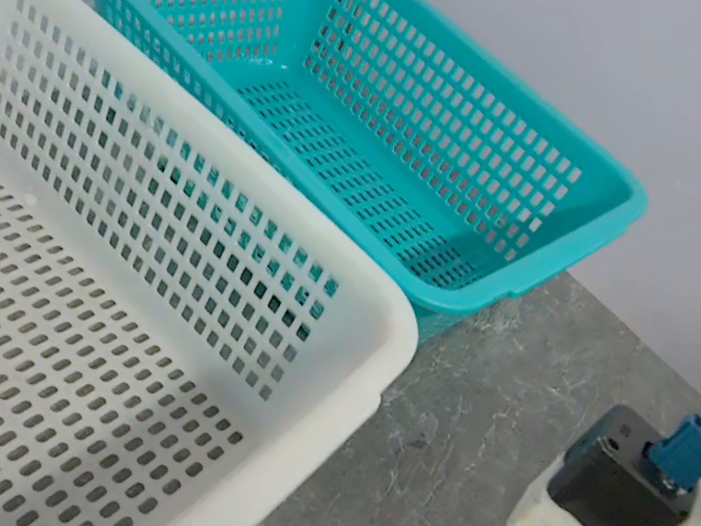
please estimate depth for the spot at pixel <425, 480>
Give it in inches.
Around 15.7 in.
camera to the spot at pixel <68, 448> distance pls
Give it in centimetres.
Its depth is about 31.1 cm.
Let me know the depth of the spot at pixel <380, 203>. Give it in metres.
0.575 m from the camera.
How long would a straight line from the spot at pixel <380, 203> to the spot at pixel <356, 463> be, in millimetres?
Around 238 mm, point to point.
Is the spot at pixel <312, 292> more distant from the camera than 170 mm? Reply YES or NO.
YES
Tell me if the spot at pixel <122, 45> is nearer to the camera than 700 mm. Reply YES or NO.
YES
